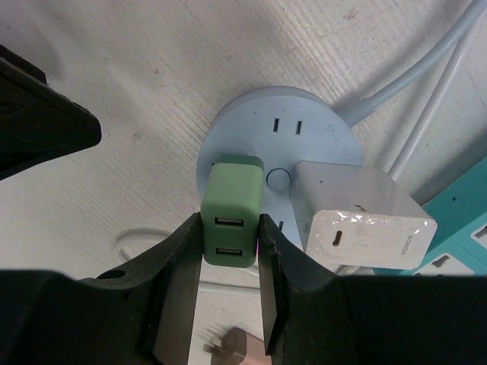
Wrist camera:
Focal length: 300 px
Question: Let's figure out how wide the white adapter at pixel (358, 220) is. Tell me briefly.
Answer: The real-world width of the white adapter at pixel (358, 220) is close to 2.4 inches.

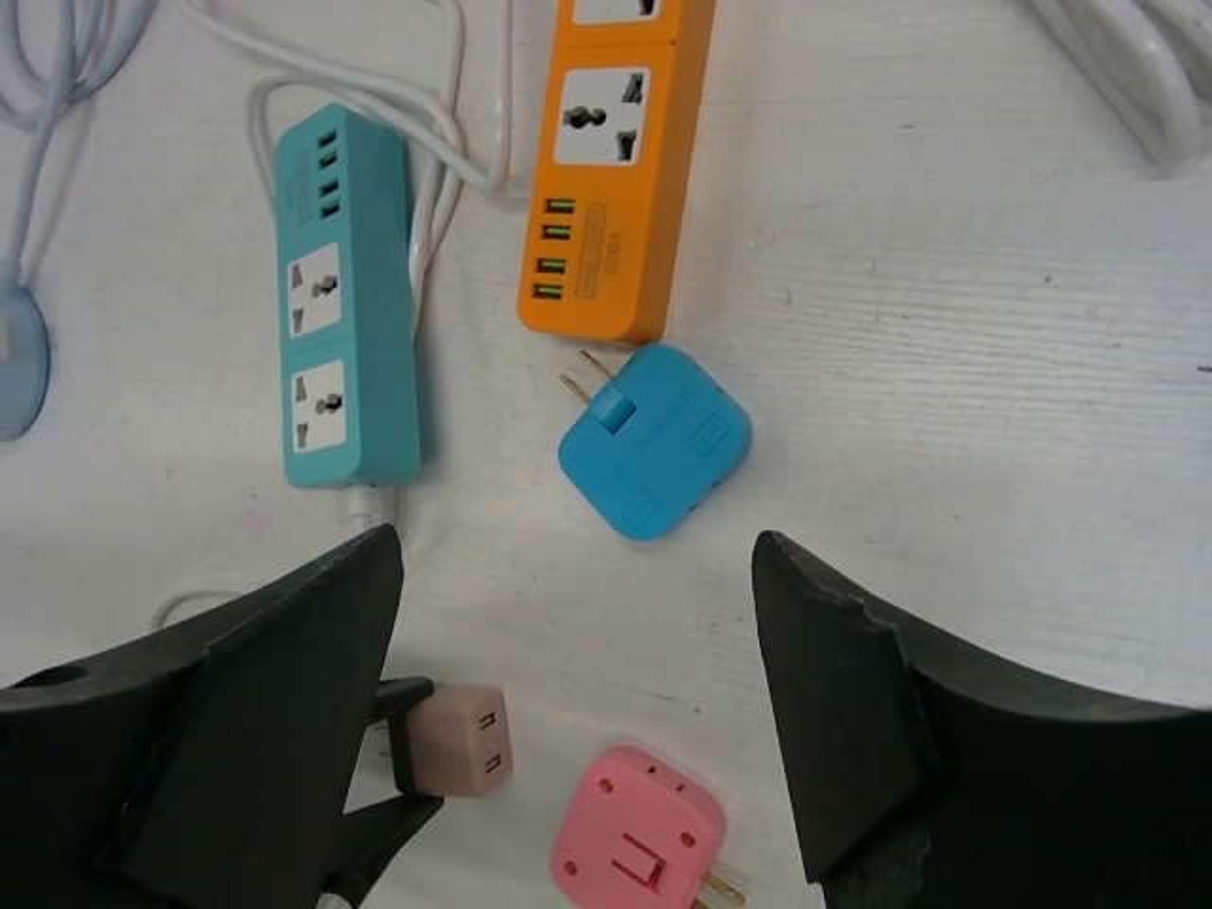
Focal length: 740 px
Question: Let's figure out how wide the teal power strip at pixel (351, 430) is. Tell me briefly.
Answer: The real-world width of the teal power strip at pixel (351, 430) is close to 2.2 inches.

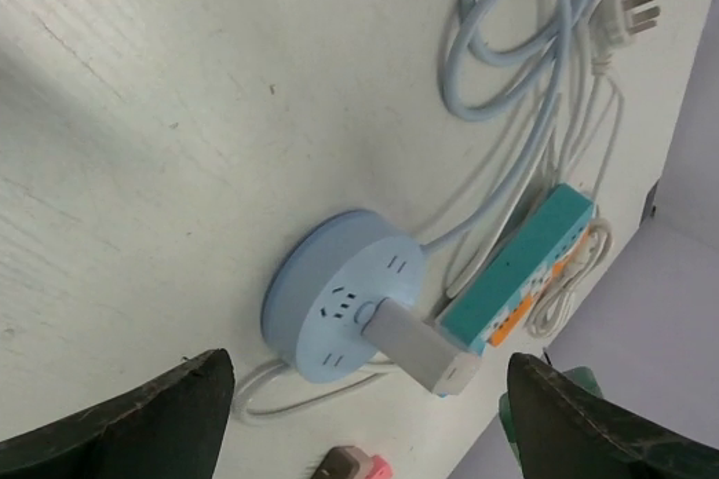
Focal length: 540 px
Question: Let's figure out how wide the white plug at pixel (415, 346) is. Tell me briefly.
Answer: The real-world width of the white plug at pixel (415, 346) is close to 1.1 inches.

